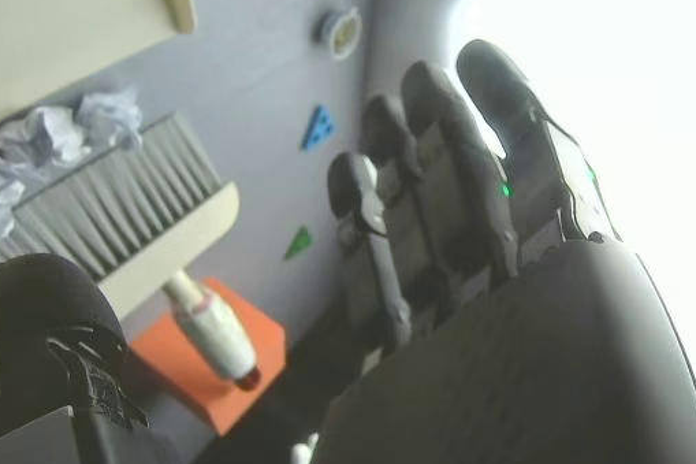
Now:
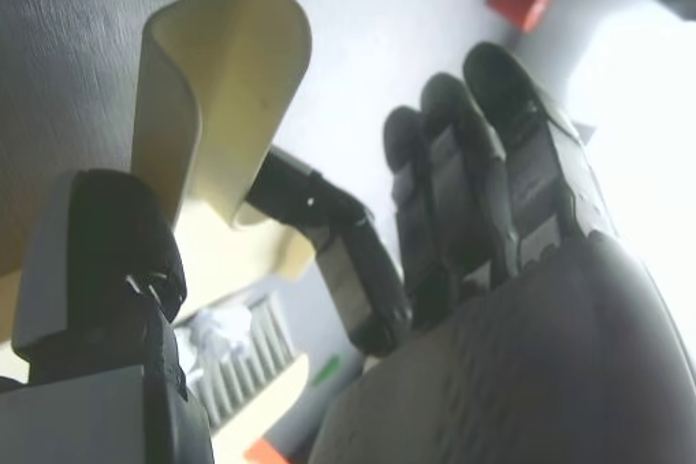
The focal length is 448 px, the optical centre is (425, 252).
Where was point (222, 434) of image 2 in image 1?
[153, 249]
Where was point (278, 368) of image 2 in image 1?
[205, 195]
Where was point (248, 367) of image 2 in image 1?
[169, 188]
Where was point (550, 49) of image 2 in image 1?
out of view
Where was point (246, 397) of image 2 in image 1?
[175, 217]
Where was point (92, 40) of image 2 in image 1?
out of view
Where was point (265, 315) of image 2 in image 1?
[175, 136]
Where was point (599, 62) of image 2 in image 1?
out of view
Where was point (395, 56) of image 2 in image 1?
out of view
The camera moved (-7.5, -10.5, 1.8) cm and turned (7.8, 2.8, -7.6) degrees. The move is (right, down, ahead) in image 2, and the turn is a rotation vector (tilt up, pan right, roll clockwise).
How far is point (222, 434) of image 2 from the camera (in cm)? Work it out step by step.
In image 1: (153, 249)
Lens distortion: small
Without the rotation = (153, 249) rotated by (-7.8, -2.8, 7.6) degrees = (120, 272)
Shift in y = 272 − 434 = -162 px
Pixels from centre = 272 − 252 = 20 px
Depth = (focal length × move down − pixels from centre × move ahead) / shift = (448 × (-10.5) − 20 × 1.8) / (-162) = (-4704 − 36) / (-162) = -4740 / (-162) = 29.3 cm
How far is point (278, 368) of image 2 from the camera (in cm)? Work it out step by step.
In image 1: (205, 195)
Lens distortion: small
Without the rotation = (205, 195) rotated by (-7.8, -2.8, 7.6) degrees = (186, 225)
Shift in y = 225 − 368 = -143 px
Pixels from centre = 225 − 252 = -27 px
Depth = (focal length × move down − pixels from centre × move ahead) / shift = (448 × (-10.5) − (-27) × 1.8) / (-143) = (-4704 − (-48.6)) / (-143) = -4655.4 / (-143) = 32.6 cm
